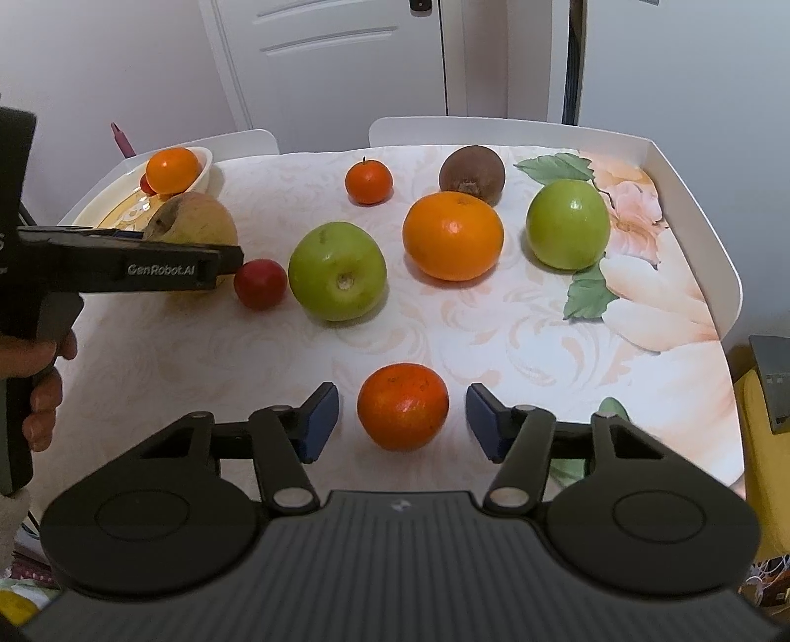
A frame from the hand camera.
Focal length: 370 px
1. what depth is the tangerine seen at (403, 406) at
Roughly 5.1 inches from the viewpoint.
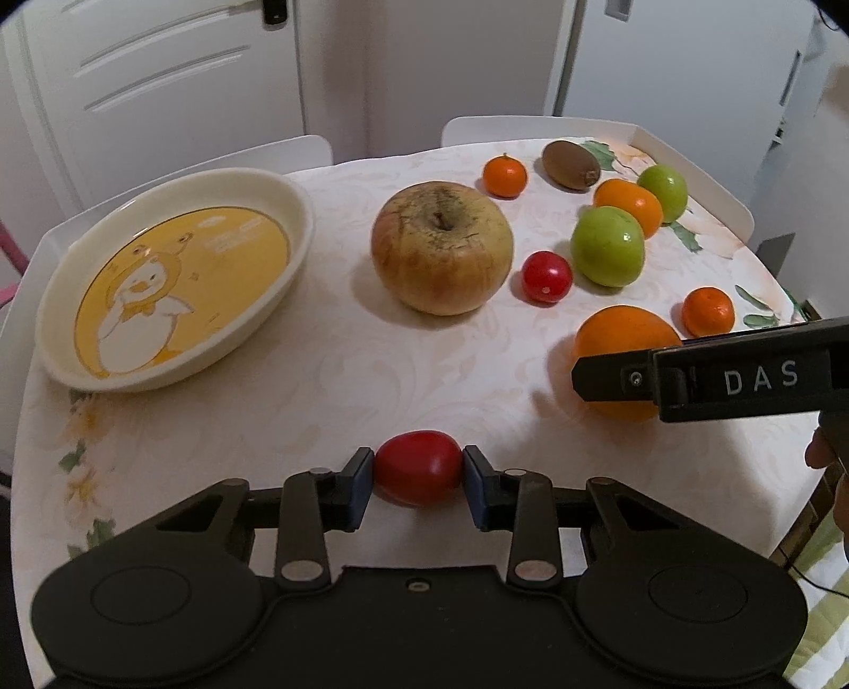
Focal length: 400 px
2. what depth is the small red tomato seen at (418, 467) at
Roughly 5.4 inches from the viewpoint.
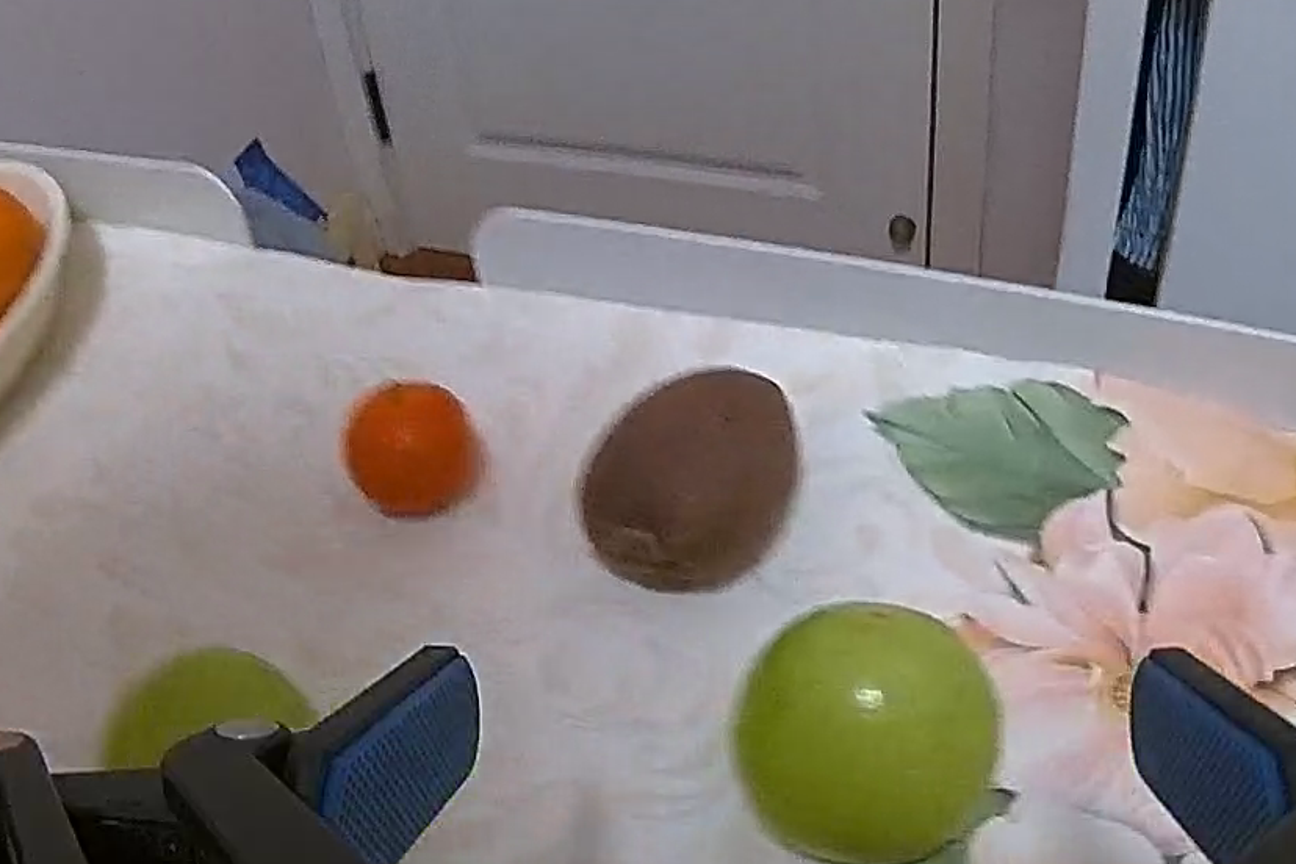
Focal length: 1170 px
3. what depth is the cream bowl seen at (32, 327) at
Roughly 13.6 inches from the viewpoint.
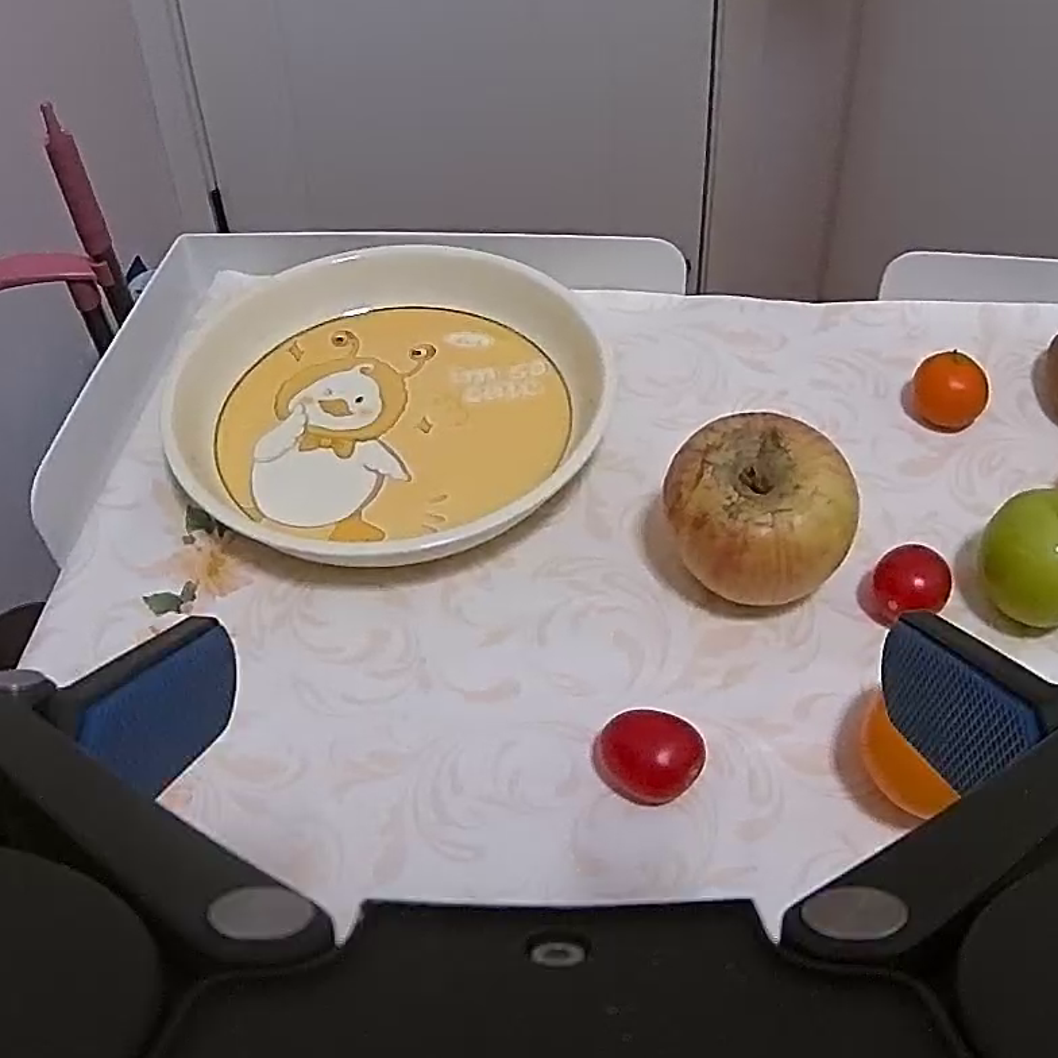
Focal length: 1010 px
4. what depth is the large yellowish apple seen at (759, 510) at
Roughly 13.5 inches from the viewpoint.
